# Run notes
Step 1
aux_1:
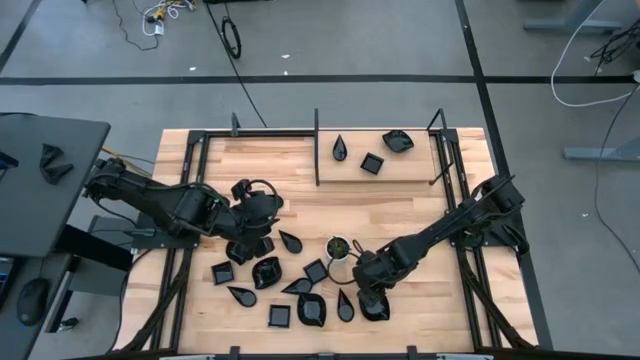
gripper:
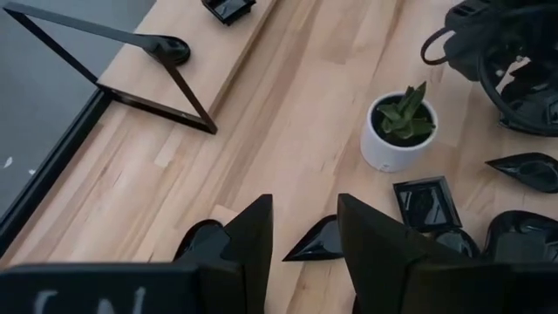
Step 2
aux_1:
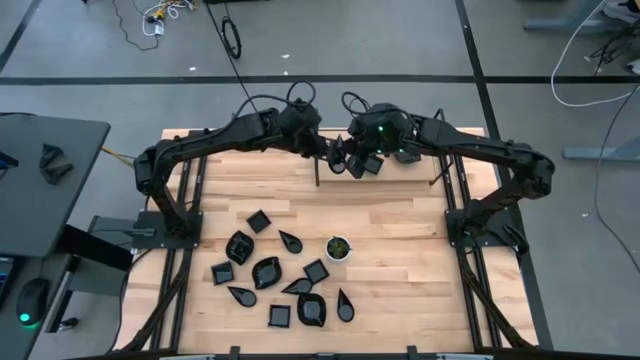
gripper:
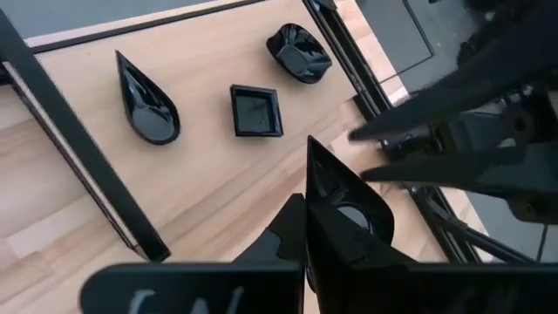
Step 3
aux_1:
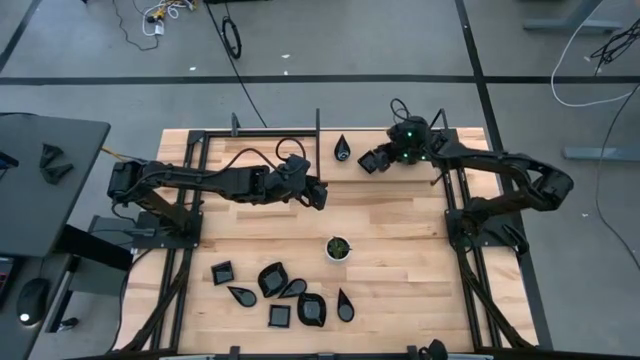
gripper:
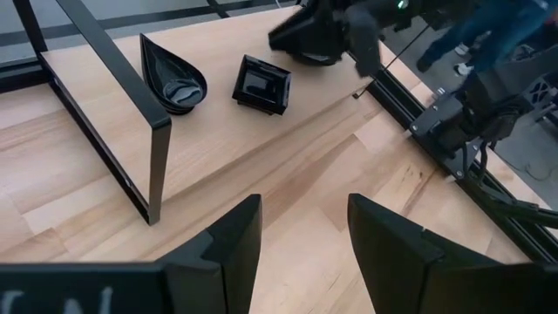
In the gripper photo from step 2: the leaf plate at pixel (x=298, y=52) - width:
9.0cm.
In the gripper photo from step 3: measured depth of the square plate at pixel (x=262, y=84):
34.6cm.
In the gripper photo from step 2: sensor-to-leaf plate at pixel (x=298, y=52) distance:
39.2cm.
